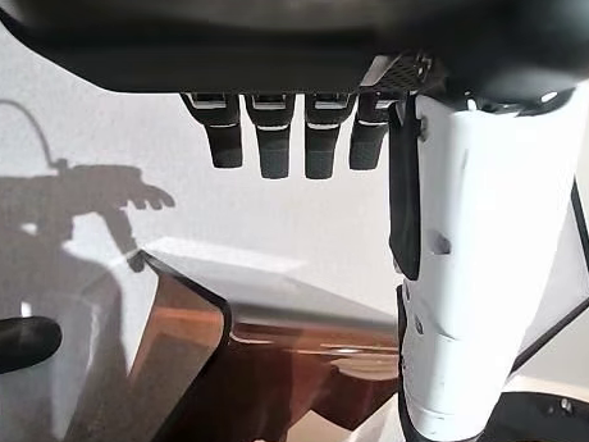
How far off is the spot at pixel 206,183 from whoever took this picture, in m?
0.707 m

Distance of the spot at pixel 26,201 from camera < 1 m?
Yep

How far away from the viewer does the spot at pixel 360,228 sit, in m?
0.917 m

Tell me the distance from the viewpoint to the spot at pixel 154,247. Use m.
0.648 m

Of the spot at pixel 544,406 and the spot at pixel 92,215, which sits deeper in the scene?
The spot at pixel 92,215

